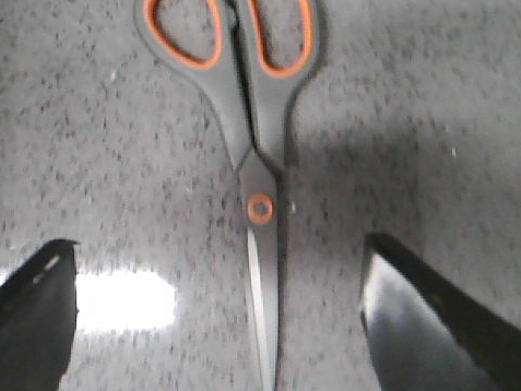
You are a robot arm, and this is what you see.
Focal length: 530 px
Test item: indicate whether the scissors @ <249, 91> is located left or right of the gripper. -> right
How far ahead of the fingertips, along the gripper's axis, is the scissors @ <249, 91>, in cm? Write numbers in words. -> twelve centimetres
